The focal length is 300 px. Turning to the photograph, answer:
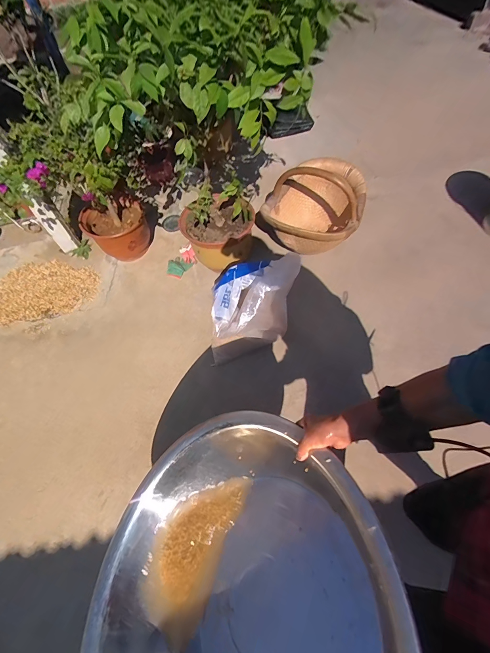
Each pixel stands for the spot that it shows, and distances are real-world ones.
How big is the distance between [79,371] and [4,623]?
86.6 centimetres

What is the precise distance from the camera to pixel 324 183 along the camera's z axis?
1.64 metres

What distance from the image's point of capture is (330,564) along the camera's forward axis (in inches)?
22.13

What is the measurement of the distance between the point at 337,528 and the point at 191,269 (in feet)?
4.62

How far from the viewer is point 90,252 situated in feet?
5.96

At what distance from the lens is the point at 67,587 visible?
3.366ft

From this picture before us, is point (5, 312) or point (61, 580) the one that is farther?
point (5, 312)

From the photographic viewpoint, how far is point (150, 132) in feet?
6.60

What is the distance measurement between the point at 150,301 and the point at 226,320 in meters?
0.72

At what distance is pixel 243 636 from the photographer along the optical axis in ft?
1.97

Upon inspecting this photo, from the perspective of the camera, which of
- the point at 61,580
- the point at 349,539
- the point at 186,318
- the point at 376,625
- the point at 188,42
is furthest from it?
the point at 186,318

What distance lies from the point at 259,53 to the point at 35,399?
1.54 m

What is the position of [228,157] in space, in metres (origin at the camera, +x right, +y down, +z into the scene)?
(-0.116, -1.220, 2.192)

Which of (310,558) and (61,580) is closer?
(310,558)

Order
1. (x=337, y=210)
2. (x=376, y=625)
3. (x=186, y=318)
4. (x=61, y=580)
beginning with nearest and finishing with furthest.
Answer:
(x=376, y=625) → (x=61, y=580) → (x=186, y=318) → (x=337, y=210)

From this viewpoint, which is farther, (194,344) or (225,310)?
(194,344)

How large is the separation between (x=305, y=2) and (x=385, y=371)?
3.855 ft

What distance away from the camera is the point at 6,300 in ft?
5.55

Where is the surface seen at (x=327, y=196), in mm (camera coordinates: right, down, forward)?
(465, -734, 1721)

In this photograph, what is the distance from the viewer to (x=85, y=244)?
6.031 ft

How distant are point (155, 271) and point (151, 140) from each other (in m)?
0.98

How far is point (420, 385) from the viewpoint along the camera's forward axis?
0.42 metres

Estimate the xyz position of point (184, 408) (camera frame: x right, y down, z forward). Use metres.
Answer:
(-0.250, 0.341, 1.268)
